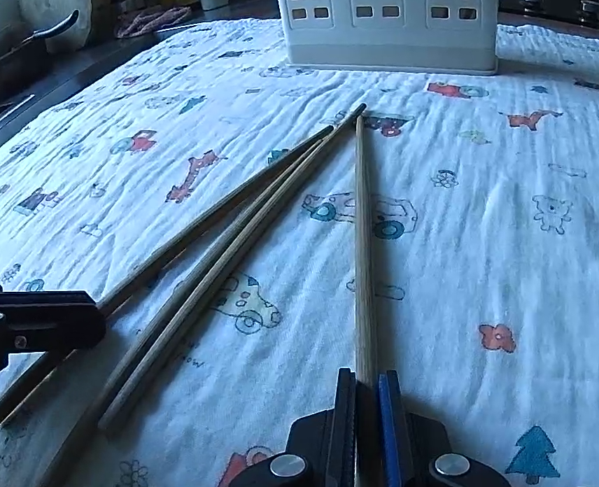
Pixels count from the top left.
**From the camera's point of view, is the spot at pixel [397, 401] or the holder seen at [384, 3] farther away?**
The holder seen at [384, 3]

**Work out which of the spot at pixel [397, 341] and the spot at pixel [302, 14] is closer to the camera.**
The spot at pixel [397, 341]

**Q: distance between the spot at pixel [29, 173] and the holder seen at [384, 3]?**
331 millimetres

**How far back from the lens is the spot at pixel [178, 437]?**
126 millimetres

